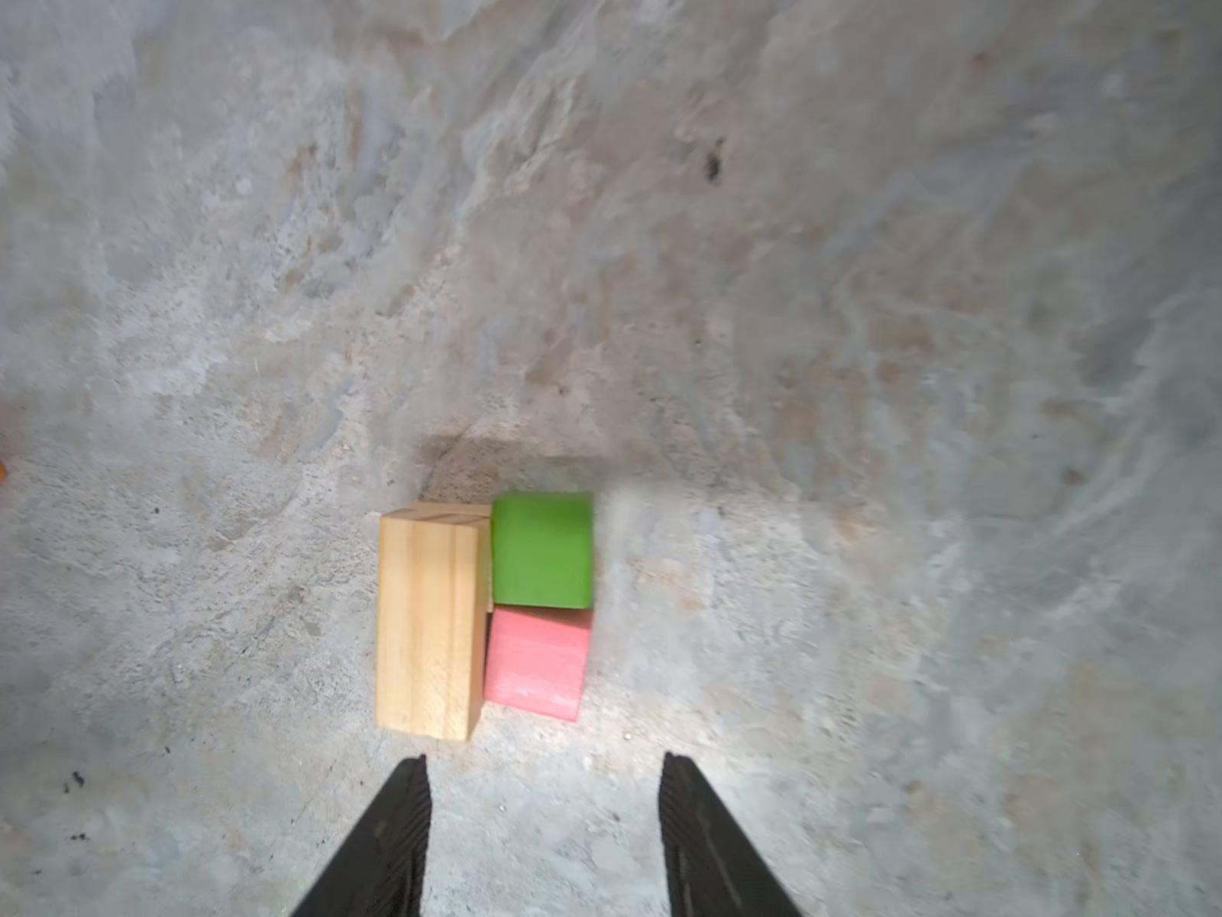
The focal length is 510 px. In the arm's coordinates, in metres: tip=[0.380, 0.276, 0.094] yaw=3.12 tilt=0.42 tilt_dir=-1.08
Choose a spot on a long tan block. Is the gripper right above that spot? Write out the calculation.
Long tan block: at (426, 626)
Where the gripper would land: (579, 651)
Offset right in the image ≈ -0.042 m
Offset up in the image ≈ 0.010 m
Image right, in the arm's axes = (cos(yaw), sin(yaw)) = (cos(3.12), sin(3.12)) = (-1.000, 0.022)
Image up, in the arm's axes = (-sin(yaw), cos(yaw)) = (-0.022, -1.000)
Move = offset right · image right + offset up · image up = -0.042 · (-1.000, 0.022) + 0.010 · (-0.022, -1.000) = (0.042, -0.011) m
New position = tip + move = (0.380, 0.276) + (0.042, -0.011) = (0.422, 0.265) m
Length of the move = √(0.042² + (-0.011)²) = 0.043 m
Lined up (within 0.02 m)? 0.043 ≥ 0.02, so no
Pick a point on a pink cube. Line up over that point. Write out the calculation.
Pink cube: at (536, 662)
Where the gripper would land: (579, 651)
Offset right in the image ≈ -0.013 m
Offset up in the image ≈ -0.004 m
Image right, in the arm's axes = (cos(yaw), sin(yaw)) = (cos(3.12), sin(3.12)) = (-1.000, 0.022)
Image up, in the arm's axes = (-sin(yaw), cos(yaw)) = (-0.022, -1.000)
Move = offset right · image right + offset up · image up = -0.013 · (-1.000, 0.022) + (-0.004) · (-0.022, -1.000) = (0.013, 0.004) m
New position = tip + move = (0.380, 0.276) + (0.013, 0.004) = (0.393, 0.280) m
Length of the move = √(0.013² + 0.004²) = 0.014 m
Lined up to begin with (within 0.02 m)? 0.014 < 0.02, so yes
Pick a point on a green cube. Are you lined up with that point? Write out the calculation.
Green cube: at (544, 547)
Where the gripper would land: (579, 651)
Offset right in the image ≈ -0.011 m
Offset up in the image ≈ 0.030 m
Image right, in the arm's axes = (cos(yaw), sin(yaw)) = (cos(3.12), sin(3.12)) = (-1.000, 0.022)
Image up, in the arm's axes = (-sin(yaw), cos(yaw)) = (-0.022, -1.000)
Move = offset right · image right + offset up · image up = -0.011 · (-1.000, 0.022) + 0.030 · (-0.022, -1.000) = (0.010, -0.030) m
New position = tip + move = (0.380, 0.276) + (0.010, -0.030) = (0.390, 0.246) m
Length of the move = √(0.010² + (-0.030)²) = 0.032 m
Lined up (within 0.02 m)? 0.032 ≥ 0.02, so no
